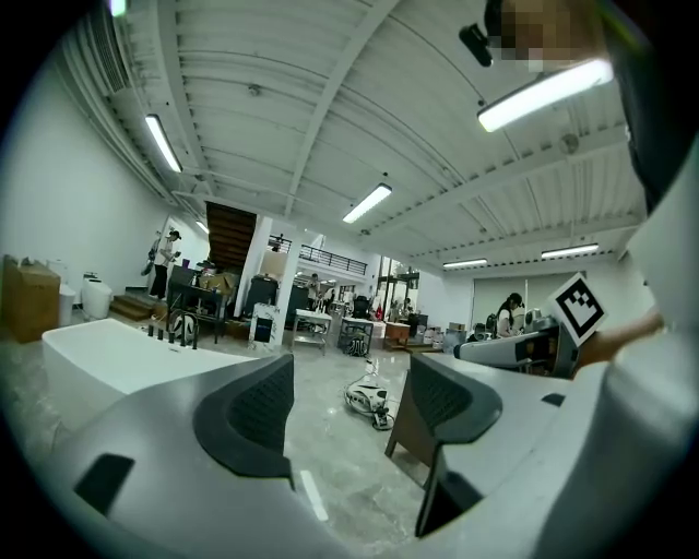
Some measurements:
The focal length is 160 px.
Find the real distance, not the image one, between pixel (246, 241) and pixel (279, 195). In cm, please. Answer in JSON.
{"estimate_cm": 195}
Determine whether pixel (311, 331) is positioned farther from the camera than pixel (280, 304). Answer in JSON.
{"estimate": true}
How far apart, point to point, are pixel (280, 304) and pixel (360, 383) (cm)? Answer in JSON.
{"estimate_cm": 230}
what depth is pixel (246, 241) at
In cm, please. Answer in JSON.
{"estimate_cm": 400}
